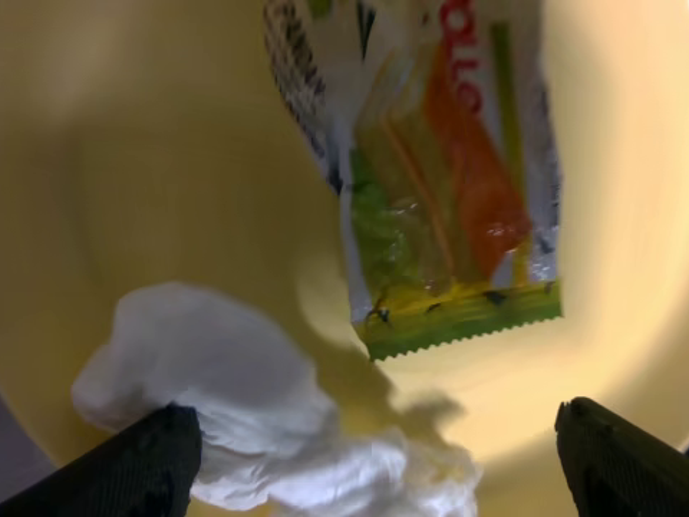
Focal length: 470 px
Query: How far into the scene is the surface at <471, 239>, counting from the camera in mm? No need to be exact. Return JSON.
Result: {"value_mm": 100}
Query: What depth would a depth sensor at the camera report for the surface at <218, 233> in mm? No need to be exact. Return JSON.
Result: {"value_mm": 103}
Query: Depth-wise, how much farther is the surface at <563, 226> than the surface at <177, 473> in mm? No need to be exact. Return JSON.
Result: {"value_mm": 30}
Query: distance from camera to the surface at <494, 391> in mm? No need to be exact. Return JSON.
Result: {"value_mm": 126}
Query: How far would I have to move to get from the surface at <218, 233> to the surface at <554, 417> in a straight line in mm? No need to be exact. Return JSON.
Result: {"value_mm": 106}
